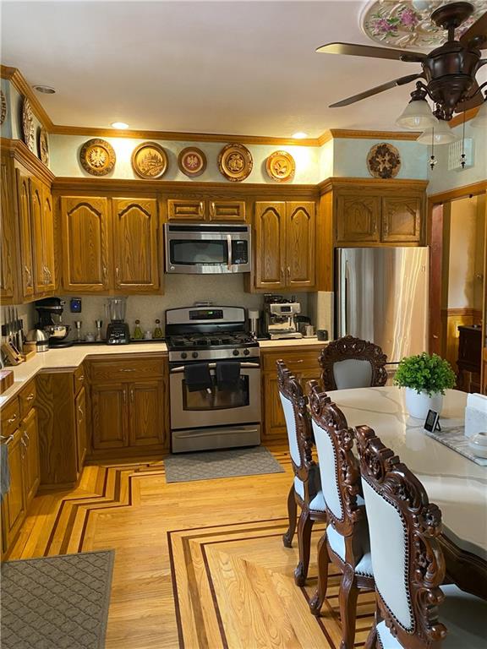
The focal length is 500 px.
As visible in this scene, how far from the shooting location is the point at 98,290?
4.48m

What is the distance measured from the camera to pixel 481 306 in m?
5.79

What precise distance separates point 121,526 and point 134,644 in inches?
42.1

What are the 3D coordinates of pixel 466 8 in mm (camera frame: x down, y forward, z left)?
(-1194, 1896, -842)

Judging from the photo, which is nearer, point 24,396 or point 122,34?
point 122,34

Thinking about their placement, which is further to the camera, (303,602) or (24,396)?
(24,396)

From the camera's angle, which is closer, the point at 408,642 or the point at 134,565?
the point at 408,642

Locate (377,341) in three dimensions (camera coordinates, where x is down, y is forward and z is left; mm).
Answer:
(157, 4559, -1217)

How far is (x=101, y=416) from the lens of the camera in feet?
13.8

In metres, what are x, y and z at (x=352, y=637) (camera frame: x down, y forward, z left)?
(1.22, 1.96, -0.43)

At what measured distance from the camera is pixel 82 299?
4.71 m

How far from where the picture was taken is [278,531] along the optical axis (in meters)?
3.06

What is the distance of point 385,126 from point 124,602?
13.4ft

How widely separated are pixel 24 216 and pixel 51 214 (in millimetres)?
960

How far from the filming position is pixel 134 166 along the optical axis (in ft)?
14.8

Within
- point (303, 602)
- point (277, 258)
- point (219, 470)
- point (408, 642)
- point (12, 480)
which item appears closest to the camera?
point (408, 642)

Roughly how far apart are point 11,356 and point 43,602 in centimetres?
168

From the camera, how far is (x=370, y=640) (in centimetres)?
177

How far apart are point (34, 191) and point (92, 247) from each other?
2.74ft

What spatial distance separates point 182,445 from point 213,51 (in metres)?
3.02

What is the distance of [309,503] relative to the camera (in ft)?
8.02

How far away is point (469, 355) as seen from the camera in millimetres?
5316

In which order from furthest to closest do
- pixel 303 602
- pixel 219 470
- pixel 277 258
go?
pixel 277 258 → pixel 219 470 → pixel 303 602
